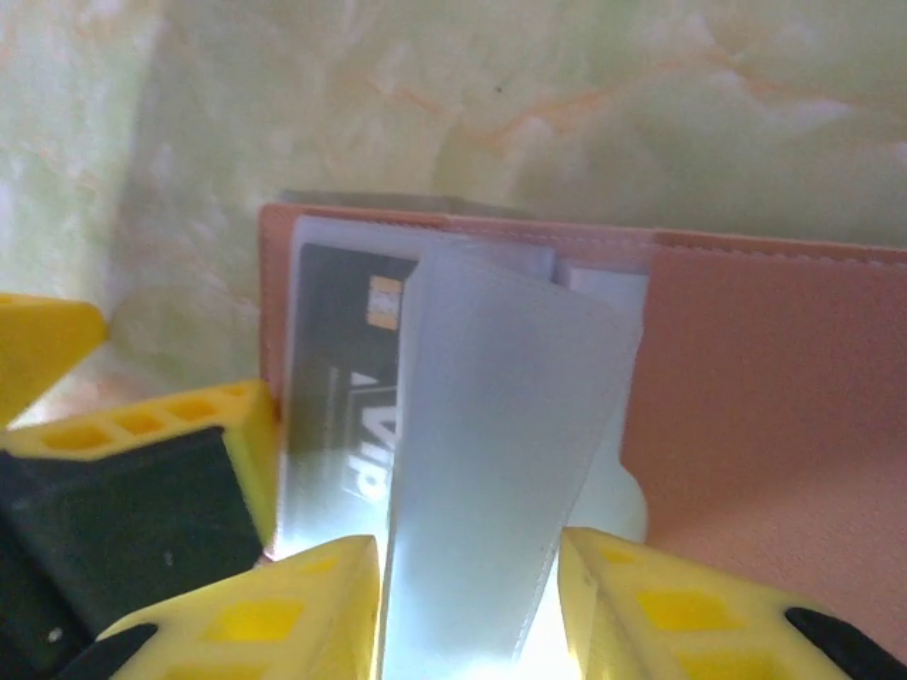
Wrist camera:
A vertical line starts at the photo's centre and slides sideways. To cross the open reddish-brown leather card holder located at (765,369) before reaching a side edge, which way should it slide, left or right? right
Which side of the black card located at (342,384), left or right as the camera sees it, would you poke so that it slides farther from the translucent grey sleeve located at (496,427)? right
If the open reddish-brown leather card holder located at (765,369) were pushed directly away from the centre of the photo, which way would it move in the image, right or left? right
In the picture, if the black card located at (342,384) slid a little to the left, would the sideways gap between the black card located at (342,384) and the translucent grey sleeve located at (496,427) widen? yes
